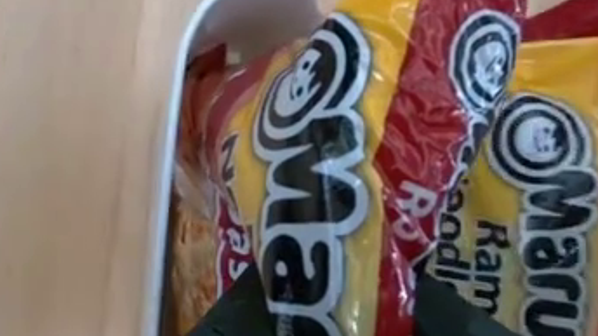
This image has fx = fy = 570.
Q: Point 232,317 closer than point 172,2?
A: Yes.
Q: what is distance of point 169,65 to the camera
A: 181 millimetres.
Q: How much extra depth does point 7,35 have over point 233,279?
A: 70 millimetres.
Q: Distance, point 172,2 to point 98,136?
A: 50 millimetres.
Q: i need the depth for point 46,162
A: 166 millimetres.
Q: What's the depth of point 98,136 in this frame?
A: 173 millimetres.
